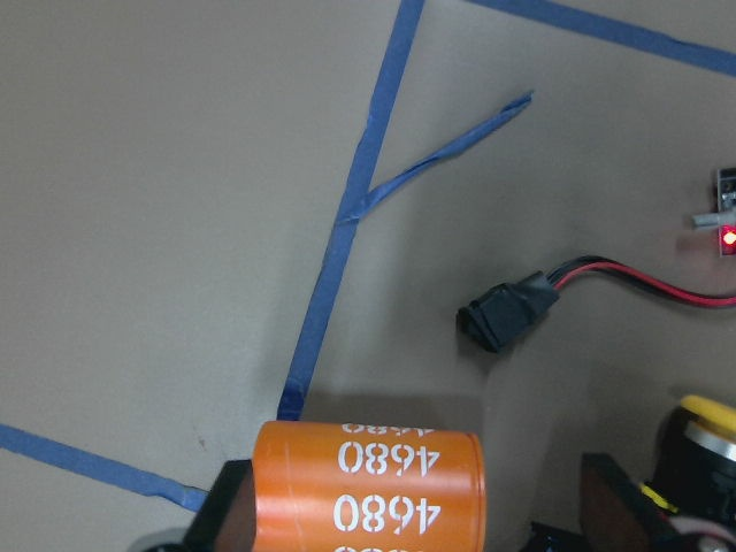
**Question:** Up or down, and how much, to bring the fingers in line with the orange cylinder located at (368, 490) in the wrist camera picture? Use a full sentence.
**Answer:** To bring the jaws onto the orange cylinder located at (368, 490) vertically in the wrist view, the gripper should travel 1 centimeter down.

